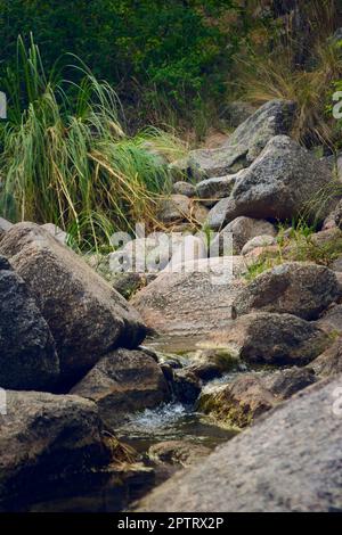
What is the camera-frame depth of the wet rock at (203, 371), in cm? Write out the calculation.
Opposite edges: (189, 372), (220, 367)
True size parallel to the image plane ≈ 18.8 cm
Size in pixels = sqrt((220 - 189)^2 + (372 - 367)^2) = 31 px
Focal length ≈ 1170 px
Depth = focal length * true size / size in pixels = 1170 * 18.8 / 31 = 709.5 cm
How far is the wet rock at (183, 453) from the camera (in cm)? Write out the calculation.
Opposite edges: (148, 448), (208, 454)
True size parallel to the image plane ≈ 27.9 cm
Size in pixels = sqrt((208 - 148)^2 + (454 - 448)^2) = 60 px
Depth = focal length * true size / size in pixels = 1170 * 27.9 / 60 = 544.0 cm
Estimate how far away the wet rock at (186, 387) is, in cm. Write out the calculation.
Opposite edges: (186, 369), (186, 405)
True size parallel to the image plane ≈ 21.3 cm
Size in pixels = 405 - 369 = 36 px
Depth = focal length * true size / size in pixels = 1170 * 21.3 / 36 = 692.2 cm
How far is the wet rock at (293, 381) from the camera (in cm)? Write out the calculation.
Opposite edges: (268, 391), (313, 369)
True size parallel to the image plane ≈ 26.1 cm
Size in pixels = sqrt((313 - 268)^2 + (391 - 369)^2) = 50 px
Depth = focal length * true size / size in pixels = 1170 * 26.1 / 50 = 610.7 cm
